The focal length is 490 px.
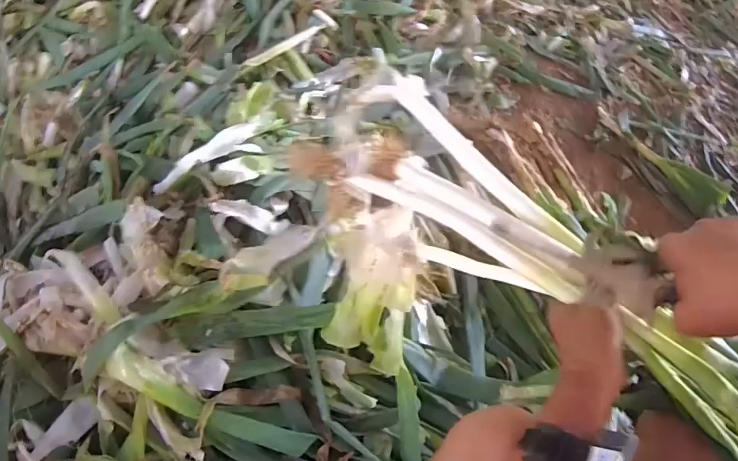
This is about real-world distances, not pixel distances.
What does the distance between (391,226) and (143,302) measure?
0.386 m

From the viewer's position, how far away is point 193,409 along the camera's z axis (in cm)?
61.4

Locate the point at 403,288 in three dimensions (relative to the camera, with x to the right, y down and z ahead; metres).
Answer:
(0.048, 0.081, 0.679)

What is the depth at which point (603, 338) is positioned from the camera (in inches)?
14.81

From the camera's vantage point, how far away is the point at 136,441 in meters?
0.582

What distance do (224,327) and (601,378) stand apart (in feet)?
1.682

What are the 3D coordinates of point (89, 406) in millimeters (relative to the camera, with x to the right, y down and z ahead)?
(-422, 242, 594)

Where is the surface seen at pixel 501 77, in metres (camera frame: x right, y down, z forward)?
(0.389, -0.472, 1.394)

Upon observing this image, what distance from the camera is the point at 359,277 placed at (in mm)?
617

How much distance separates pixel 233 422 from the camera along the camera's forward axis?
0.637 m

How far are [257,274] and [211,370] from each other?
167 mm

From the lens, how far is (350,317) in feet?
2.157

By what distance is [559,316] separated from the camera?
41.6cm

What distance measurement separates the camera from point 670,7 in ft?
6.384

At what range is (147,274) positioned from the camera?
655mm

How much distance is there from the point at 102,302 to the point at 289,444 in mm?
344

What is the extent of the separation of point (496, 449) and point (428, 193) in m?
0.264
